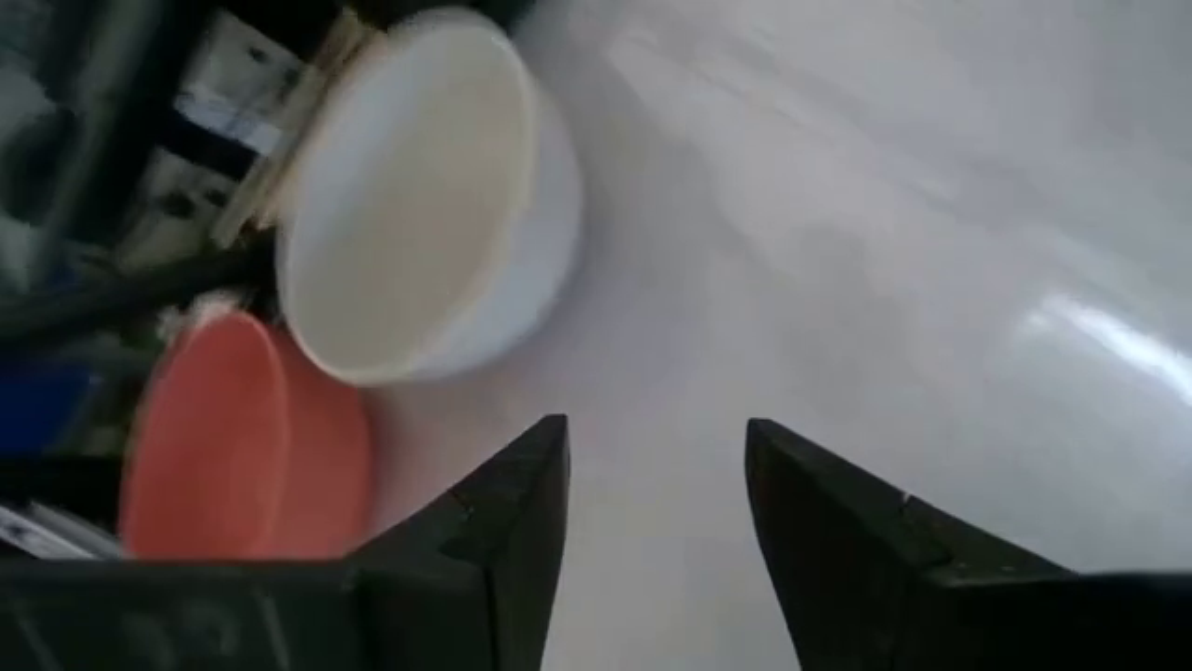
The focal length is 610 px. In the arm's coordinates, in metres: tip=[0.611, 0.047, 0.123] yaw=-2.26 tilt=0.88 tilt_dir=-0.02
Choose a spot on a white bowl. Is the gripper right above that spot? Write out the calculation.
White bowl: at (433, 235)
Where the gripper would land: (855, 479)
Gap right in the image ≈ -0.219 m
Gap up in the image ≈ 0.149 m
Image right, in the arm's axes = (cos(yaw), sin(yaw)) = (cos(-2.26), sin(-2.26)) = (-0.636, -0.772)
Image up, in the arm's axes = (-sin(yaw), cos(yaw)) = (0.772, -0.636)
Move = gap right × image right + gap up × image up = -0.219 × (-0.636, -0.772) + 0.149 × (0.772, -0.636) = (0.254, 0.074) m
Goal = tip + move = (0.611, 0.047) + (0.254, 0.074) = (0.865, 0.121) m
Distance to move = √(0.254² + 0.074²) = 0.265 m
Lined up (within 0.02 m)? 0.265 ≥ 0.02, so no
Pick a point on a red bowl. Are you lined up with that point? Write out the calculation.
Red bowl: at (250, 463)
Where the gripper would land: (855, 479)
Gap right in the image ≈ -0.317 m
Gap up in the image ≈ 0.018 m
Image right, in the arm's axes = (cos(yaw), sin(yaw)) = (cos(-2.26), sin(-2.26)) = (-0.636, -0.772)
Image up, in the arm's axes = (-sin(yaw), cos(yaw)) = (0.772, -0.636)
Move = gap right × image right + gap up × image up = -0.317 × (-0.636, -0.772) + 0.018 × (0.772, -0.636) = (0.216, 0.233) m
Goal = tip + move = (0.611, 0.047) + (0.216, 0.233) = (0.827, 0.280) m
Distance to move = √(0.216² + 0.233²) = 0.318 m
Lined up (within 0.02 m)? 0.318 ≥ 0.02, so no
